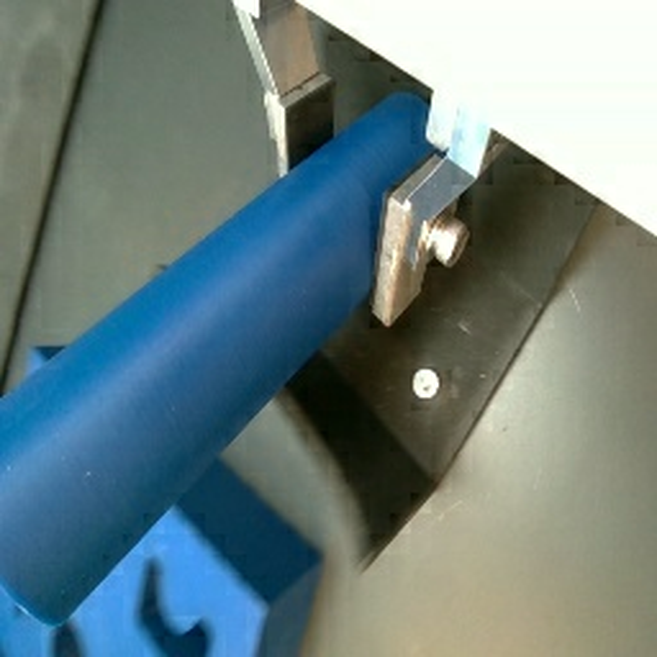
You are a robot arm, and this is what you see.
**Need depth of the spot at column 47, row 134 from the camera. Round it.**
Around 14 inches.

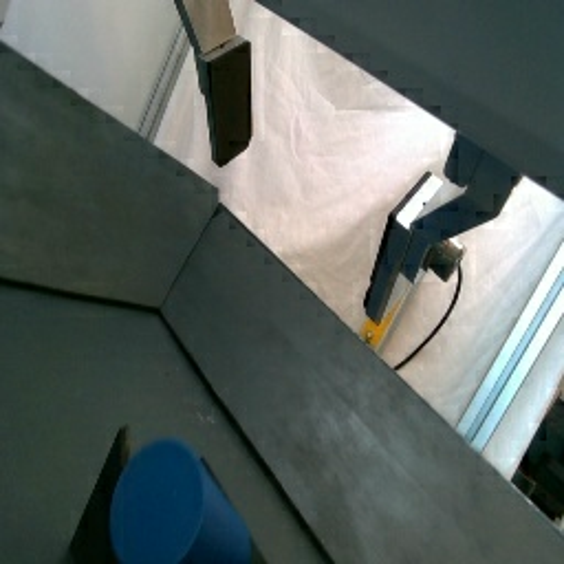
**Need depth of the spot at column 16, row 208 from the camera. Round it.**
Around 15 inches.

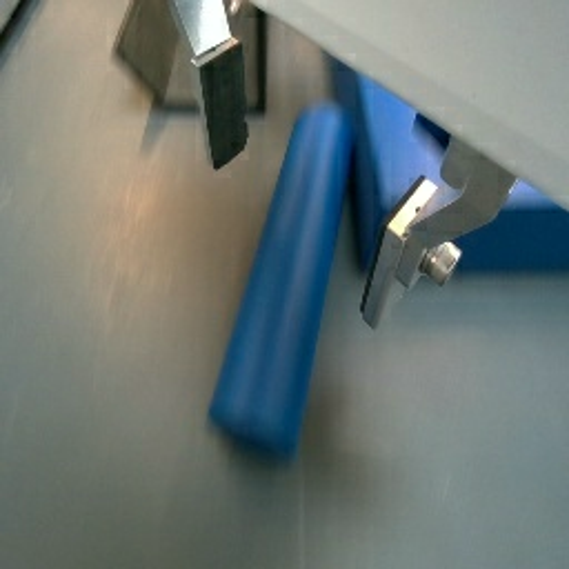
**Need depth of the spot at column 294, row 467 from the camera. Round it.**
Around 6 inches.

